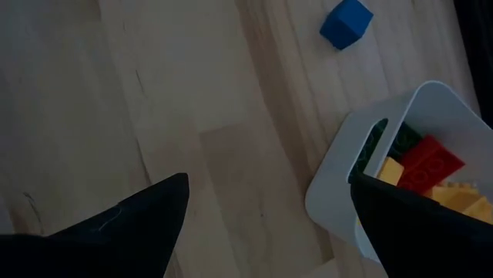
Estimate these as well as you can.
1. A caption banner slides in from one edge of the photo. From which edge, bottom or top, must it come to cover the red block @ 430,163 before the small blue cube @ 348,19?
bottom
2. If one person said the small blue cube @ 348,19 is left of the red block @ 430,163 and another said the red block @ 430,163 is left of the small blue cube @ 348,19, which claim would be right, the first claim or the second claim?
the first claim
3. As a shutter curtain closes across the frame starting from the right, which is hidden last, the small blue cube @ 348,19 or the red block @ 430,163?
the small blue cube
